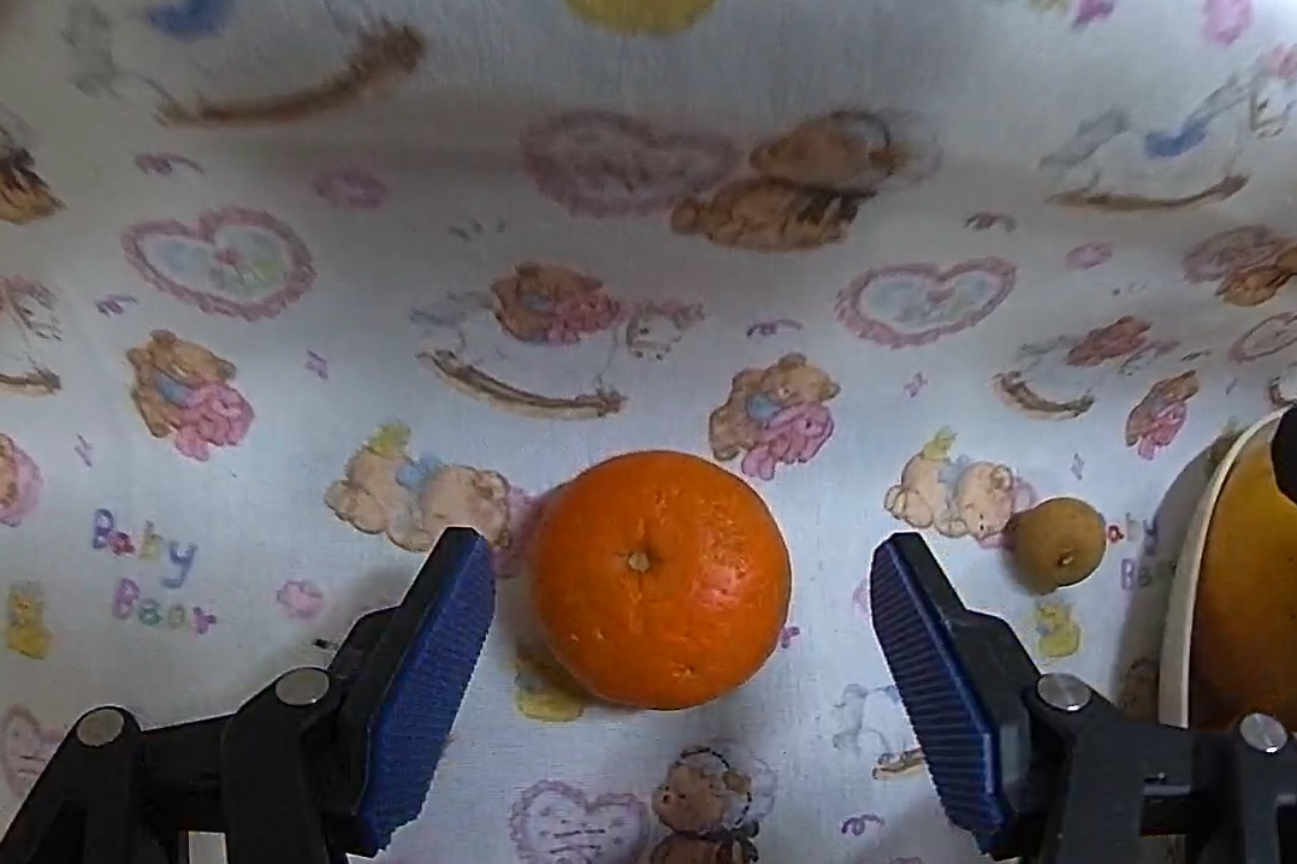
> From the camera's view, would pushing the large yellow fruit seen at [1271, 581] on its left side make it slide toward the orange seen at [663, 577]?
No.
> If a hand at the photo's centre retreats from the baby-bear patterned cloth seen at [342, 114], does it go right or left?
Right.
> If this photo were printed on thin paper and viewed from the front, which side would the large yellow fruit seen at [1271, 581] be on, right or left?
Right.
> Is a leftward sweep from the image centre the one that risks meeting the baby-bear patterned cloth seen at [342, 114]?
Yes.
